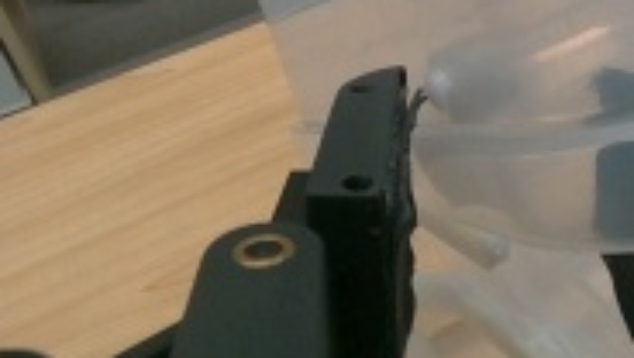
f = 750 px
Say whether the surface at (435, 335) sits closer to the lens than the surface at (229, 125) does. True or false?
true
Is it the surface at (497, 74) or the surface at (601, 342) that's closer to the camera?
the surface at (497, 74)
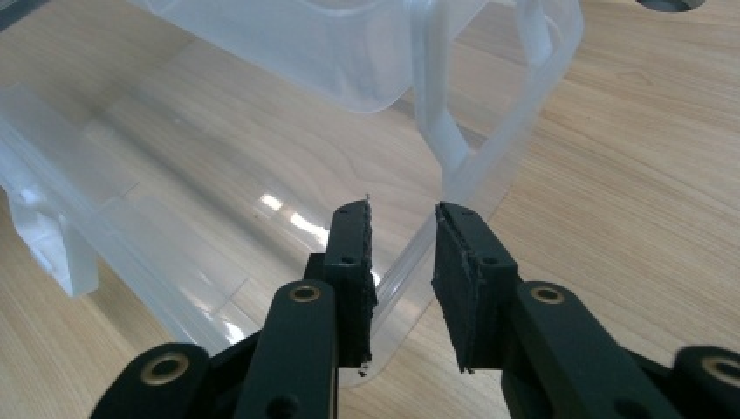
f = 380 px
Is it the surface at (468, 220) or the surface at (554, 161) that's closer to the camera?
the surface at (468, 220)
